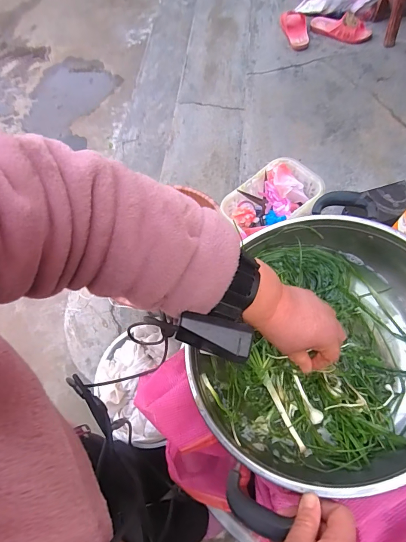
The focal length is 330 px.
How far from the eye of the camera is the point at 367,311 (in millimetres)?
458

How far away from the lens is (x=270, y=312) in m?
0.322

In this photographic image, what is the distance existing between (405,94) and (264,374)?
42.08 inches

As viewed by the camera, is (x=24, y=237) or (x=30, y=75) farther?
(x=30, y=75)

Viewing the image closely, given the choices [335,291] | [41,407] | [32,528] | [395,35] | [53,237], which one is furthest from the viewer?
[395,35]

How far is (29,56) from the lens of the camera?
7.346ft

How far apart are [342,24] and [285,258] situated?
111.3cm

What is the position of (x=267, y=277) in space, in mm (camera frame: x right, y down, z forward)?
(64, 6, 320)

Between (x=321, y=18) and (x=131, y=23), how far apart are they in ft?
5.402

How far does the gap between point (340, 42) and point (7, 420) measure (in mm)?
1451

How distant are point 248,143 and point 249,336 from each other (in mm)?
865

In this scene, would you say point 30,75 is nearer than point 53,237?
No

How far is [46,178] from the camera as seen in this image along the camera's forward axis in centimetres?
22.2

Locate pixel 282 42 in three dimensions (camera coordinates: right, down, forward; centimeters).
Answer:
(29.6, -84.9, 117.8)

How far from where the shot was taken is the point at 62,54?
2.256m

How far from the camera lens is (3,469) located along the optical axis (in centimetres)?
16.8

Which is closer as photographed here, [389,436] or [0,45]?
[389,436]

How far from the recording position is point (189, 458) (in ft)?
1.753

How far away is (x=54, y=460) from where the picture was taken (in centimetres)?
19.7

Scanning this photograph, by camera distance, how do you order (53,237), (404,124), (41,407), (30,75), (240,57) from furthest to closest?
(30,75), (240,57), (404,124), (53,237), (41,407)

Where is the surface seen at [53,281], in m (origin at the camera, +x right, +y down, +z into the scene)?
(-0.110, 0.008, 0.254)

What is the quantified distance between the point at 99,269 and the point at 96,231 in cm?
3.5

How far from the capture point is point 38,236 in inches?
8.43
